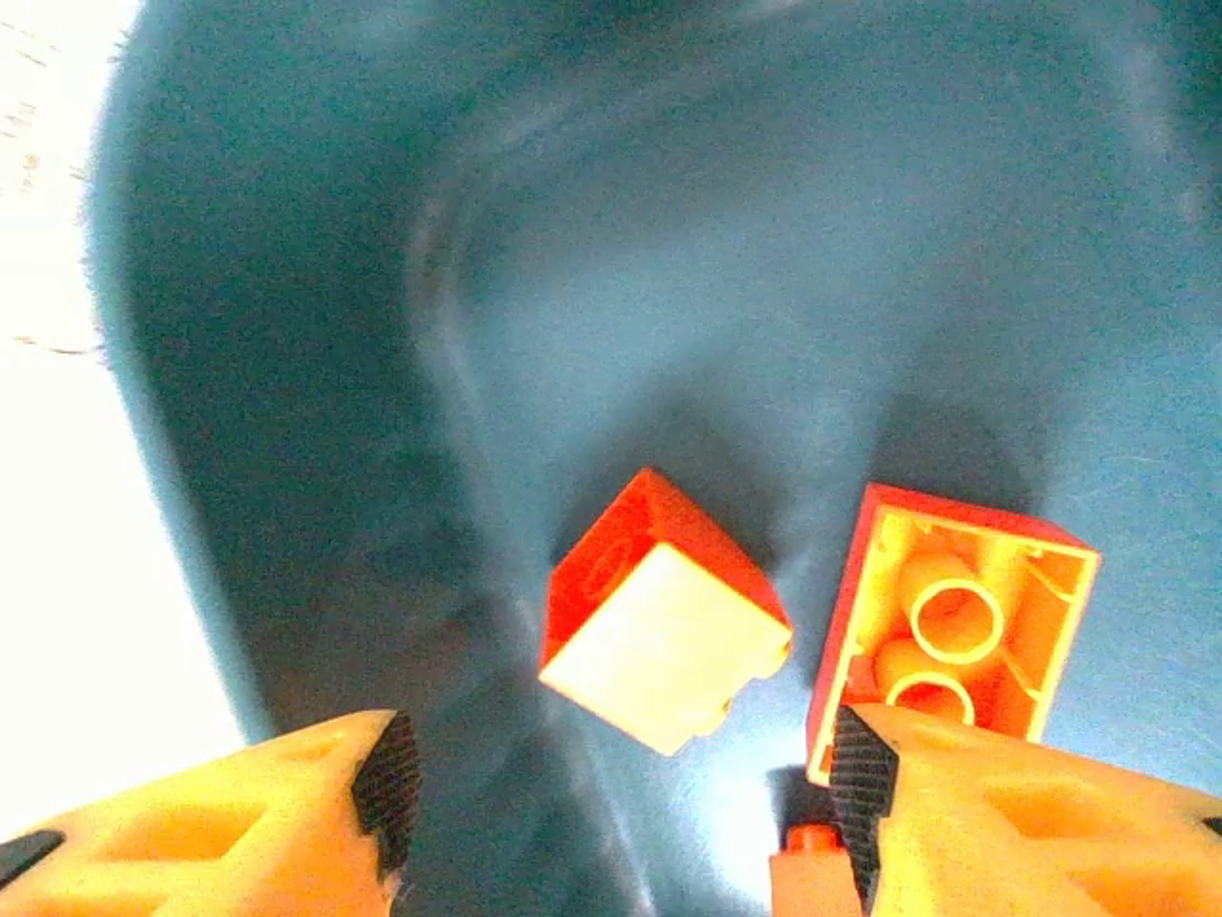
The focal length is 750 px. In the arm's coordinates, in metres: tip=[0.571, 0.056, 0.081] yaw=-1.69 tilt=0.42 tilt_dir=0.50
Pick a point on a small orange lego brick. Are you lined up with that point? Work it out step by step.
Small orange lego brick: at (663, 616)
Going straight down, the gripper lands at: (668, 658)
Gap right in the image: about -0.001 m
Gap up in the image: about 0.007 m
Image right, in the arm's axes = (cos(yaw), sin(yaw)) = (cos(-1.69), sin(-1.69)) = (-0.119, -0.993)
Image up, in the arm's axes = (-sin(yaw), cos(yaw)) = (0.993, -0.119)
Move = gap right * image right + gap up * image up = -0.001 * (-0.119, -0.993) + 0.007 * (0.993, -0.119) = (0.007, 0.000) m
Target = tip + move = (0.571, 0.056) + (0.007, 0.000) = (0.578, 0.056) m
Length of the move = sqrt(0.007^2 + 0.000^2) = 0.007 m
Lined up (within 0.02 m)? 0.007 < 0.02, so yes
